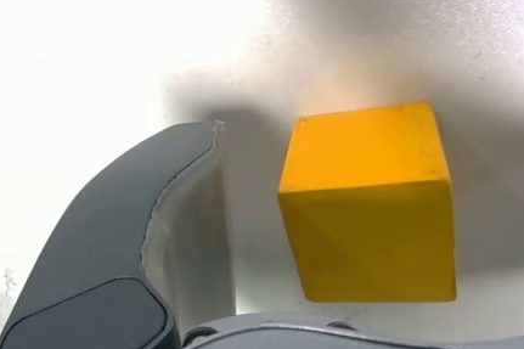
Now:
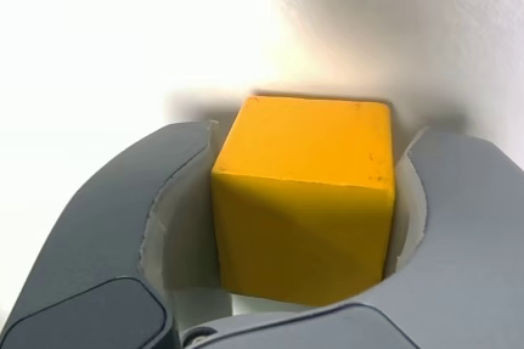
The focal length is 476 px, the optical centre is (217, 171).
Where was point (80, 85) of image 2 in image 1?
[99, 62]
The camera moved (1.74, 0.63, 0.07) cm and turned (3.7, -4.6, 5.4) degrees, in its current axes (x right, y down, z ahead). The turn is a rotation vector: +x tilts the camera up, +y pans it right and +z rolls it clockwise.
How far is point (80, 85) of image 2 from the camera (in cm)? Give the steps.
Same point in image 1: (99, 62)
Lens distortion: small
Without the rotation = (99, 62) rotated by (-3.7, 4.6, -5.4) degrees = (132, 105)
Parallax in x = 132 − 80 = 52 px
Pixels from centre = 132 − 217 = -85 px
Depth = (focal length × move right − pixels from centre × move ahead) / parallax = (476 × 1.74 − (-85) × 0.07) / 52 = (828.24 − (-5.95)) / 52 = 834.19 / 52 = 16.0 cm
